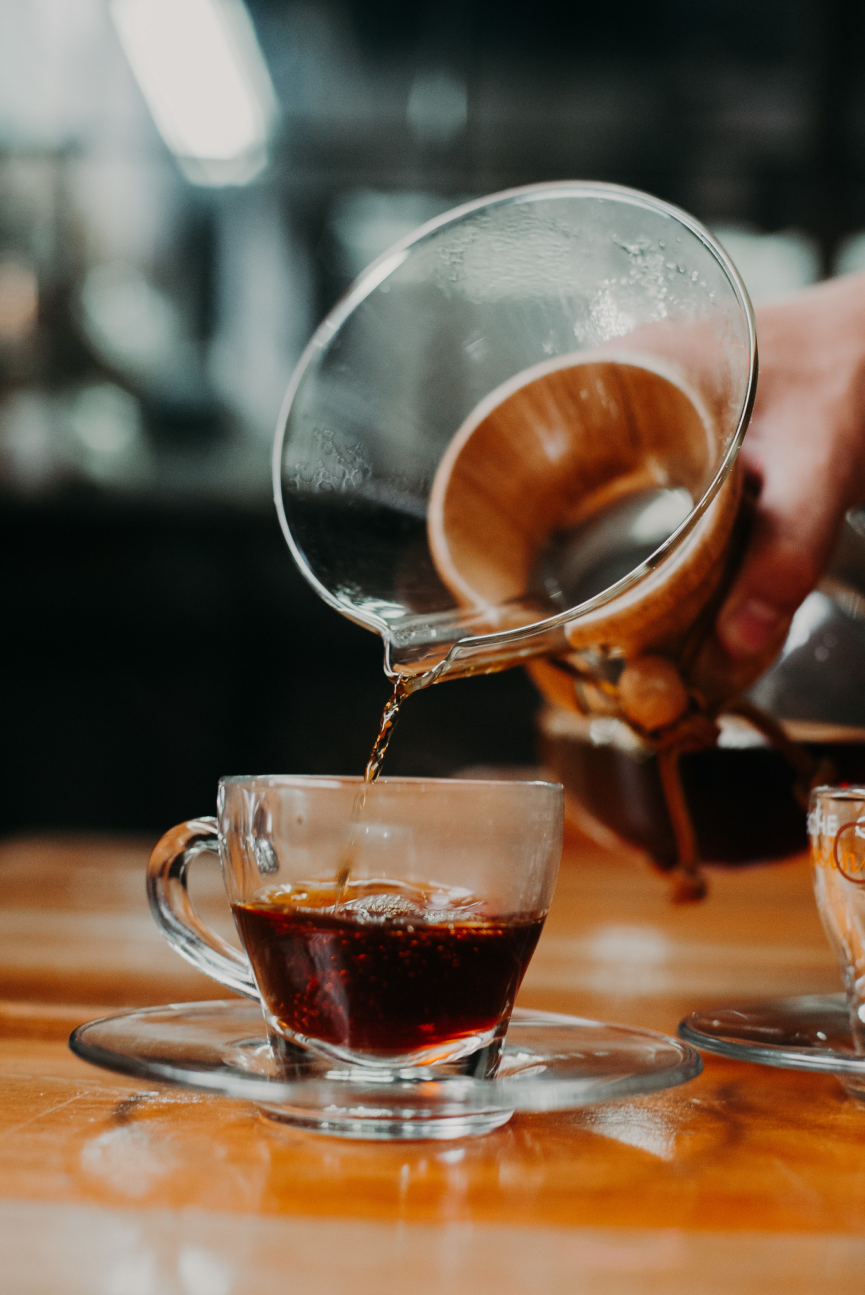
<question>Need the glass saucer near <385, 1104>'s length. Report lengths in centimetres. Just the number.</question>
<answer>13.4</answer>
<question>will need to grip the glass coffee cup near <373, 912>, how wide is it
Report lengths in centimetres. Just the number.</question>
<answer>8.7</answer>
